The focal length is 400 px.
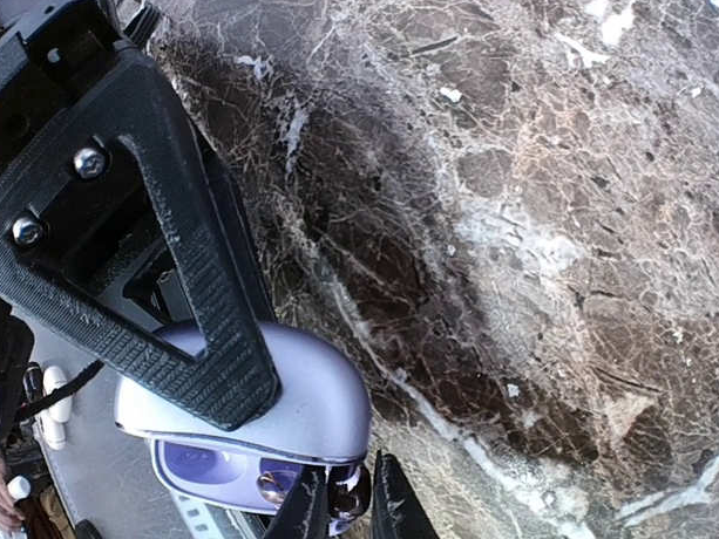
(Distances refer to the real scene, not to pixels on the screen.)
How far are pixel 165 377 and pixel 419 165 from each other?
0.098m

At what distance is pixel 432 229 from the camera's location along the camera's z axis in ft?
0.415

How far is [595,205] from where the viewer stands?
10.0 cm

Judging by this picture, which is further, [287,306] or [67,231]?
[287,306]

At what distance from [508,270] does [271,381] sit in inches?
2.99

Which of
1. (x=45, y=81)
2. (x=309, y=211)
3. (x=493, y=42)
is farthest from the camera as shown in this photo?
(x=309, y=211)

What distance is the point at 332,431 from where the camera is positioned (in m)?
0.079

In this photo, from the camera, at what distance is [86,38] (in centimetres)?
6.8

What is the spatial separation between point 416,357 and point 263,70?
0.139 meters

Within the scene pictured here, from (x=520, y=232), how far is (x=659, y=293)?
46mm

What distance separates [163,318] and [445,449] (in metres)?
0.104

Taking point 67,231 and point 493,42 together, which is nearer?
point 67,231

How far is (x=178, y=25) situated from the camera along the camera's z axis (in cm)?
20.4

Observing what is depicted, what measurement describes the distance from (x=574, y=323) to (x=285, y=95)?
0.139 metres

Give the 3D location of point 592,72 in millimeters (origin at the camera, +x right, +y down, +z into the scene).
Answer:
(70, -59, 97)

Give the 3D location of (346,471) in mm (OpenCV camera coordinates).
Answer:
(-3, 45, 81)

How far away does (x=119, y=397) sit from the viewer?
79mm

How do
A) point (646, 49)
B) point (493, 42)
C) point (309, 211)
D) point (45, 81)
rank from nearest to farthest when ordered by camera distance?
point (45, 81), point (646, 49), point (493, 42), point (309, 211)

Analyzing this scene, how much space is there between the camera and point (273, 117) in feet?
0.526

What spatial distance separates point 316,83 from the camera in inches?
5.86

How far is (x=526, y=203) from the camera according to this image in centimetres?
11.1

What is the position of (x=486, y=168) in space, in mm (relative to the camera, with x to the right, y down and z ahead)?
(39, -31, 116)

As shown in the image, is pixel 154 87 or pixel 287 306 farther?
pixel 287 306
